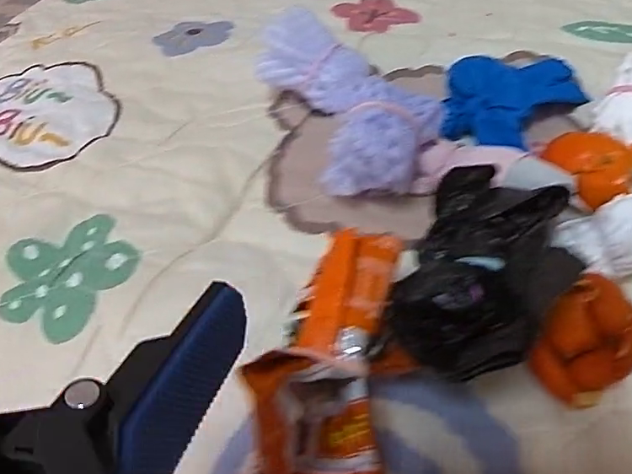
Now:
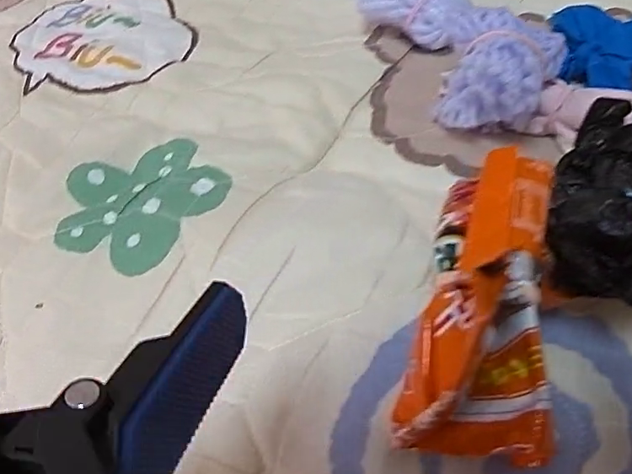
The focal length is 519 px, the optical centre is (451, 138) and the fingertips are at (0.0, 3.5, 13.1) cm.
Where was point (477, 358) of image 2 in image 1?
[315, 422]
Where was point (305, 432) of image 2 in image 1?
out of view
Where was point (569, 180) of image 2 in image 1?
[436, 245]
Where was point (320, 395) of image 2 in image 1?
[204, 445]
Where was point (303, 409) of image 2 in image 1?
[191, 457]
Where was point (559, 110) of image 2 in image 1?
[439, 170]
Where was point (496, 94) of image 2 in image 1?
[366, 166]
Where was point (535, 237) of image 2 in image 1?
[369, 314]
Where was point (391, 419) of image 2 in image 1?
[254, 470]
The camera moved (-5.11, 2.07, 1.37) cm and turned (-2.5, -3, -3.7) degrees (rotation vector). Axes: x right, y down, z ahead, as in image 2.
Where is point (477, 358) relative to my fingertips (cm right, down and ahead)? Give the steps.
In image 1: (315, 422)
Lens distortion: too large to triangulate
Depth ≈ 13.6 cm
Right of the camera ≈ 0.7 cm
Down from the camera ≈ 6.1 cm
From the fingertips = (right, down, depth) − fingertips = (0.7, 6.1, 13.6) − (0.0, 3.5, 13.1) = (0.7, 2.6, 0.5) cm
If I closed now, would that point be between the fingertips? no
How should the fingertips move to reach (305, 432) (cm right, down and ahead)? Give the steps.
In image 1: out of view, so can't triangulate
Depth ≈ 14.0 cm
Right of the camera ≈ -4.6 cm
Down from the camera ≈ 9.2 cm
From the fingertips = (right, down, depth) − fingertips = (-4.6, 9.2, 14.0) − (0.0, 3.5, 13.1) = (-4.6, 5.7, 0.9) cm
If I closed now, would that point be between the fingertips? no
